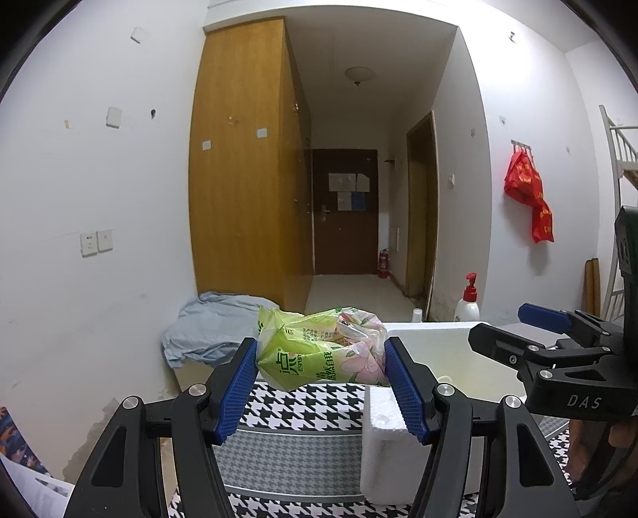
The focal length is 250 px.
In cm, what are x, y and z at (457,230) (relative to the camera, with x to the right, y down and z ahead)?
(105.5, -36.6, 166.5)

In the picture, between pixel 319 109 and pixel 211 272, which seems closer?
pixel 211 272

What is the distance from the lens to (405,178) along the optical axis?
9.089 feet

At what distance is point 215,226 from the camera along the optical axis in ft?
4.54

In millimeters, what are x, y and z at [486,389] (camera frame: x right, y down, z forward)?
(228, 155, 257)

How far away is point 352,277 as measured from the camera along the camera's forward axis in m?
3.93

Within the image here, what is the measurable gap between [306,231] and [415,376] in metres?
2.97

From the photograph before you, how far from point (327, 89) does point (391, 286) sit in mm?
2801

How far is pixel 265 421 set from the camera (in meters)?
0.33

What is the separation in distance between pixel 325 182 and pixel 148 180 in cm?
310.9

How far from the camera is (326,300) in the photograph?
9.670 ft

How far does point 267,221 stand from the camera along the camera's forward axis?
1.37m

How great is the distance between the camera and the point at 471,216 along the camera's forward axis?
1441 mm

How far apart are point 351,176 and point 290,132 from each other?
2237 mm

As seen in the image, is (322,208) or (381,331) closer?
(381,331)

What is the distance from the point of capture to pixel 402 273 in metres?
3.12

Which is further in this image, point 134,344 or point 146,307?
point 146,307

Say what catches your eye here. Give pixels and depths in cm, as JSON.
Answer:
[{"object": "white foam box", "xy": [382, 458], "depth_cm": 15.4}]
